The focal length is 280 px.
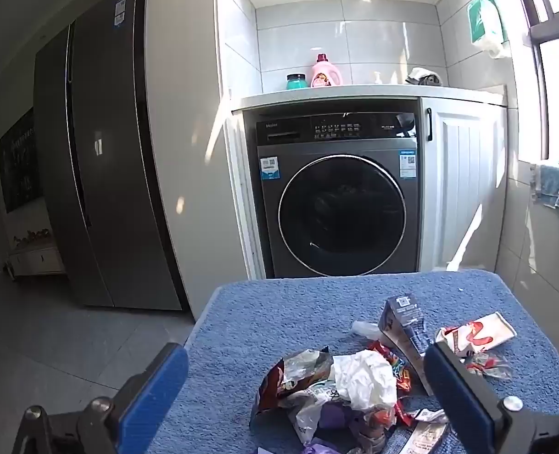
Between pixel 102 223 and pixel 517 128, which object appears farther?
pixel 102 223

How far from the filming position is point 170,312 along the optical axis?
1.404 meters

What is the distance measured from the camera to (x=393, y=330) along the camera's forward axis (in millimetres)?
319

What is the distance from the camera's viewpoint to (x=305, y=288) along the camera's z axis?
1.732 feet

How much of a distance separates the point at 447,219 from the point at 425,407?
95.0 cm

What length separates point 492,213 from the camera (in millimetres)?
946

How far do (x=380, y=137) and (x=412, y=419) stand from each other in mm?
909

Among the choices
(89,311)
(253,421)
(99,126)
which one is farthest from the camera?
(89,311)

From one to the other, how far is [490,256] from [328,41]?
4.739 ft

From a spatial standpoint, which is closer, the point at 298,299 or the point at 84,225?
the point at 298,299

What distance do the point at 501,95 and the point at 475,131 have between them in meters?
0.221

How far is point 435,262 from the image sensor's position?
106.7 centimetres

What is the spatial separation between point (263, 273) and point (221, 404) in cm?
91.8

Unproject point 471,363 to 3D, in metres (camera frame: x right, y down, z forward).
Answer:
(0.236, 0.163, 0.258)

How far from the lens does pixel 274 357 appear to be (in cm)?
36.5

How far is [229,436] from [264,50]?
1.781 meters

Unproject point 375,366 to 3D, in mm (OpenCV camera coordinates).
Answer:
(86, 125, 223)

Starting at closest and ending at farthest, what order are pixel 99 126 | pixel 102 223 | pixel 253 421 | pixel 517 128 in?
pixel 253 421 → pixel 517 128 → pixel 99 126 → pixel 102 223

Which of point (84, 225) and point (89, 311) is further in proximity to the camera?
point (89, 311)

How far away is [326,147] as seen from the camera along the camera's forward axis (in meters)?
0.964

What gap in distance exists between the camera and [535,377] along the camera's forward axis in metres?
0.209

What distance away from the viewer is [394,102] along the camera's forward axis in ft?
2.983

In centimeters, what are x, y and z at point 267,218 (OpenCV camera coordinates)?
(-4.6, -3.4, 109.5)
